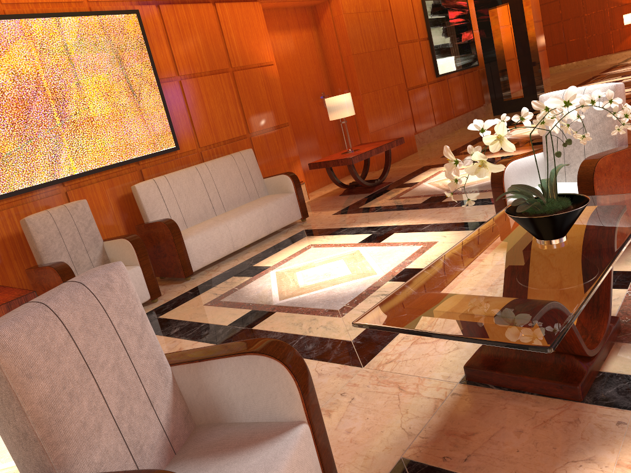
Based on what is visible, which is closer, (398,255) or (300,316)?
(300,316)

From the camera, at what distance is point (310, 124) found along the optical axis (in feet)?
26.7

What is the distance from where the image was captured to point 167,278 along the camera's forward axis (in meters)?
5.26

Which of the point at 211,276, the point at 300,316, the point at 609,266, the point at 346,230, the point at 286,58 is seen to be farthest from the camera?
the point at 286,58

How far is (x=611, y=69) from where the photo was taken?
16624mm

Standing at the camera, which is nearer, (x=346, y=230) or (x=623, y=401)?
(x=623, y=401)

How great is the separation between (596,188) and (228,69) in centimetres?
457

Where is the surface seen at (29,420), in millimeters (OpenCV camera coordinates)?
(-696, 500, 1327)

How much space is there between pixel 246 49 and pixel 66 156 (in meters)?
2.74

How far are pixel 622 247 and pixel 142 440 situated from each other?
1.81m

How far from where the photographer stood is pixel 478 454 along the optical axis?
189 cm

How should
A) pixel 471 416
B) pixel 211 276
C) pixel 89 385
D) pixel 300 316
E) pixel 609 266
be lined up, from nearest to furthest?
pixel 89 385 → pixel 609 266 → pixel 471 416 → pixel 300 316 → pixel 211 276

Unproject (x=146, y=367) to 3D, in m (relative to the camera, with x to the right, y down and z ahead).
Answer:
(-0.52, 0.47, 1.67)

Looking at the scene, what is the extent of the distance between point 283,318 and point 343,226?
2.13 meters

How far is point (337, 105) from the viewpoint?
22.2 ft

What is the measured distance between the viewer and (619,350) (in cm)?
229

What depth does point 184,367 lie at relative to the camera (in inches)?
70.9

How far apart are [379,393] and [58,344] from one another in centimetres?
144

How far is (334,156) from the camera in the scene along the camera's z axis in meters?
7.07

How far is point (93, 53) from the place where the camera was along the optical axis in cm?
512

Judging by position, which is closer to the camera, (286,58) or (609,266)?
(609,266)

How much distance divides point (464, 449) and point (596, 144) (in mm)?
2337

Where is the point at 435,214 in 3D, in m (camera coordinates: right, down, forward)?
(1.13, -0.01, 5.14)
